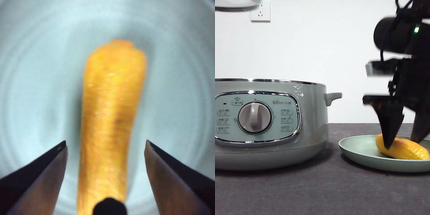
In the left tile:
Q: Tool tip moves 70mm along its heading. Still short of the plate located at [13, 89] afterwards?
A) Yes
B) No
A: B
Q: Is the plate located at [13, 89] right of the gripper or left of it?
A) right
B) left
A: B
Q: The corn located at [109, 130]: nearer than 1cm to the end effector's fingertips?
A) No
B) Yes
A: A
